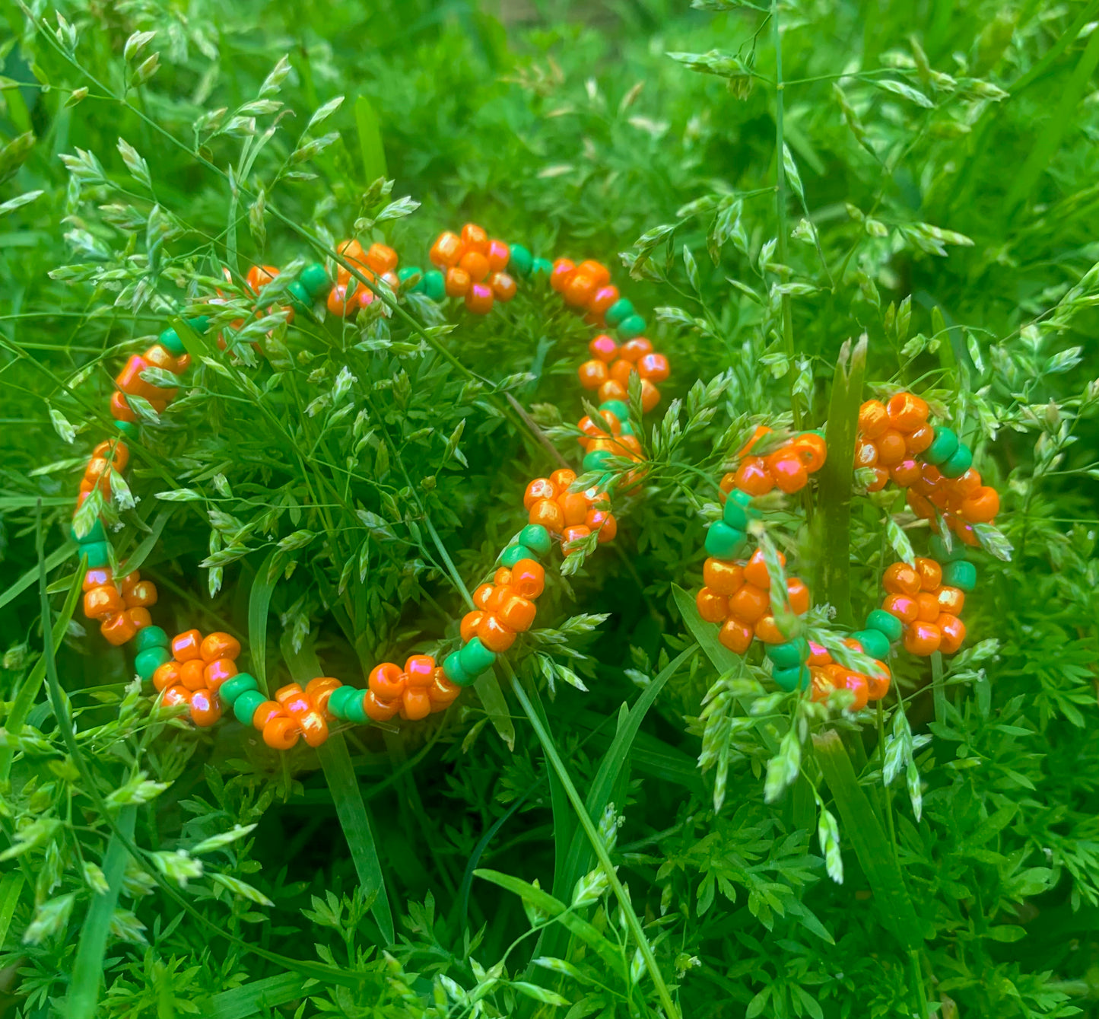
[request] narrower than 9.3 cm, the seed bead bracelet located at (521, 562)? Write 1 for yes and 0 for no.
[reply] 1
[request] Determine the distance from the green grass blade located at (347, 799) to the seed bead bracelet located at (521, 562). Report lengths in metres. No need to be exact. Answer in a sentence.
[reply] Going straight from the green grass blade located at (347, 799) to the seed bead bracelet located at (521, 562) covers 0.03 m.
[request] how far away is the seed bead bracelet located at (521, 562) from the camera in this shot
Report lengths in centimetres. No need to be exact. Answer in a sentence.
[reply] The camera sees the seed bead bracelet located at (521, 562) at a depth of 13 cm.
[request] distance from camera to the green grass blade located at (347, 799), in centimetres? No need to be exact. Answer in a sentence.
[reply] Relative to the camera, the green grass blade located at (347, 799) sits at a depth of 13 cm.
